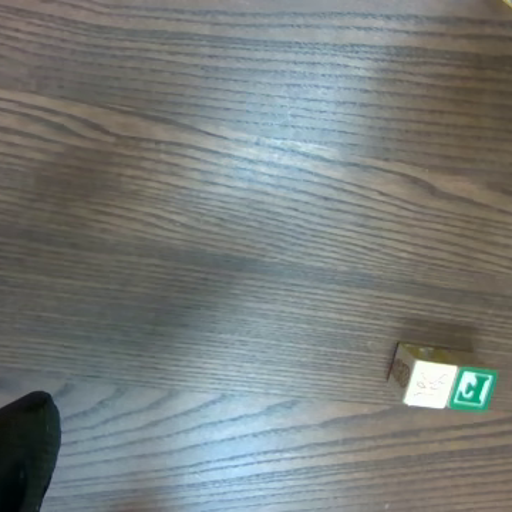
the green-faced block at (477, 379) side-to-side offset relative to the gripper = right 12 centimetres
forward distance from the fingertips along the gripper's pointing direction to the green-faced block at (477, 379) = 16 centimetres
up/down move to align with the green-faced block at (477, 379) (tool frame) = down 13 centimetres
